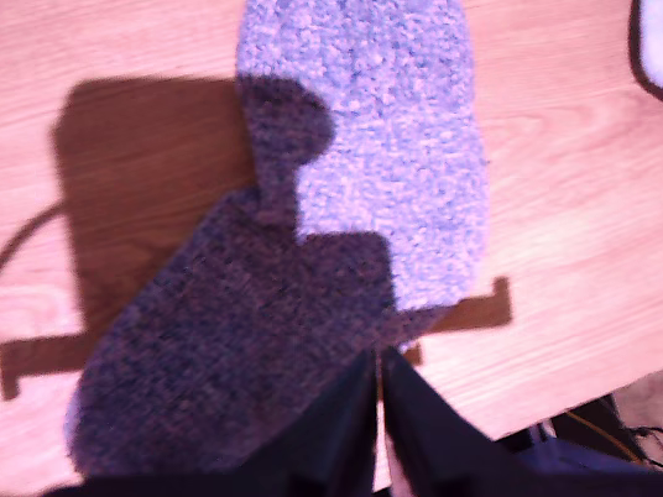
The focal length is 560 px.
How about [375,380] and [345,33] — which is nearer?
[375,380]

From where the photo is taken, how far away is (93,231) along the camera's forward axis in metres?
0.200

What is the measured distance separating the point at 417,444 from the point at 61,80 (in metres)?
0.180

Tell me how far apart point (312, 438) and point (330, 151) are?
0.419ft

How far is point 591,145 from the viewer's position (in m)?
0.230

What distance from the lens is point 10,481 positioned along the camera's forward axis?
0.193 m

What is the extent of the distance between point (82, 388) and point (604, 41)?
0.241 m

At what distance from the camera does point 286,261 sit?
0.204m

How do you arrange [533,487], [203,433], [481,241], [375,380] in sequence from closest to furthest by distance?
1. [533,487]
2. [375,380]
3. [203,433]
4. [481,241]

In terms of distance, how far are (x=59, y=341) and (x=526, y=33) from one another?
0.213 metres

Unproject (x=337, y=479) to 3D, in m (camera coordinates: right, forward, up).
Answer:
(0.001, 0.082, -0.033)

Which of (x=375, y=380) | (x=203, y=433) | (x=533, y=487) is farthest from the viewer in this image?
(x=203, y=433)

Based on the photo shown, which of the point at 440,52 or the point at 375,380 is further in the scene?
the point at 440,52

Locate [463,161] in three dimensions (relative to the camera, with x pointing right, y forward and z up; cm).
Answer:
(5.0, 21.1, 3.3)

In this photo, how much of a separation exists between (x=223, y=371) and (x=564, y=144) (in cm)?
16.2

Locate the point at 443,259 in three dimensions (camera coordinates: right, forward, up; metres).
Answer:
(0.042, 0.208, -0.004)

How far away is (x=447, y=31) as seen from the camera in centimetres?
21.1

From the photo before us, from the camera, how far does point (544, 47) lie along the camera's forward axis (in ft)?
0.751

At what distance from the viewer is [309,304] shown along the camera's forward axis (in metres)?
0.203

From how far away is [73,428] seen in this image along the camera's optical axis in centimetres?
18.6

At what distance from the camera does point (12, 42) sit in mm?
199

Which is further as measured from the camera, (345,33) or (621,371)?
(621,371)

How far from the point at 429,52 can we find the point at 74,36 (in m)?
0.127
